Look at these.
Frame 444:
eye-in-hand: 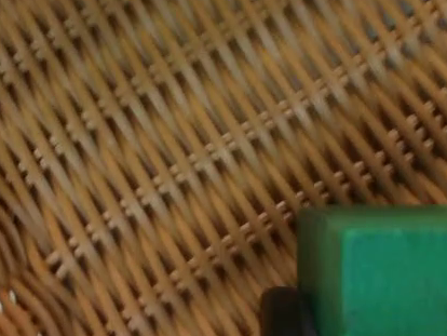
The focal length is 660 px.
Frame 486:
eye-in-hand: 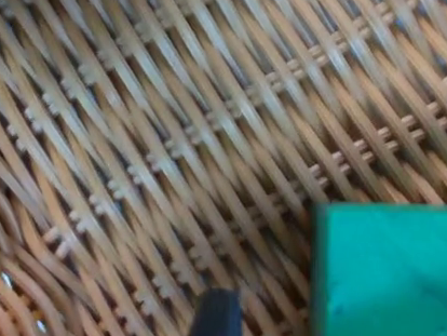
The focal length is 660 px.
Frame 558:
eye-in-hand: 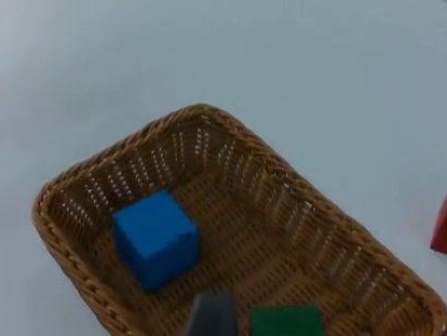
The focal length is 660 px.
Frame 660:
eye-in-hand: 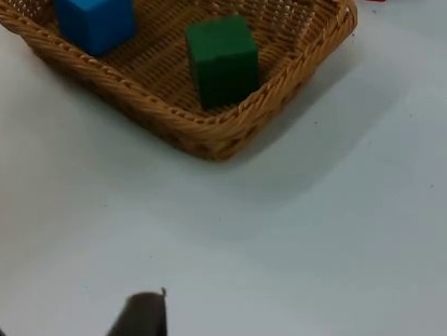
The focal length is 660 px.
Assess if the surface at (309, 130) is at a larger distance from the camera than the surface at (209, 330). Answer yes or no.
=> yes
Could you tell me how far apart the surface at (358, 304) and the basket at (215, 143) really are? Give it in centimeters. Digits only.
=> 14.9
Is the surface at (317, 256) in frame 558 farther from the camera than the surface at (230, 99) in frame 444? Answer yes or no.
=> yes
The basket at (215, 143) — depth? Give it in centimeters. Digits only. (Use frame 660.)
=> 48.2
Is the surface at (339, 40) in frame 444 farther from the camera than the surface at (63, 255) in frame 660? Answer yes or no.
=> no
